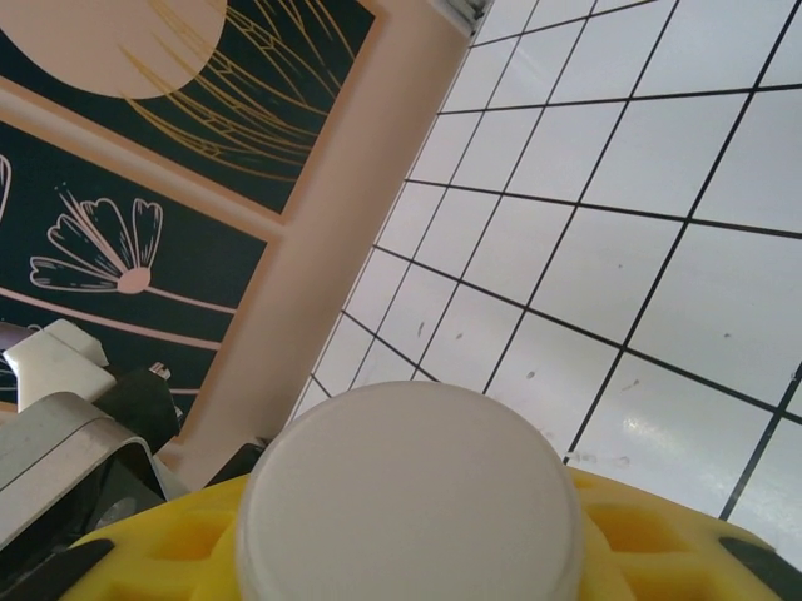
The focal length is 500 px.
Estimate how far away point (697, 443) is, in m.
0.291
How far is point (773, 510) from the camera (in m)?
0.254
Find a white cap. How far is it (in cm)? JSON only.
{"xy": [416, 491], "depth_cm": 6.3}
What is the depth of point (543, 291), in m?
0.424
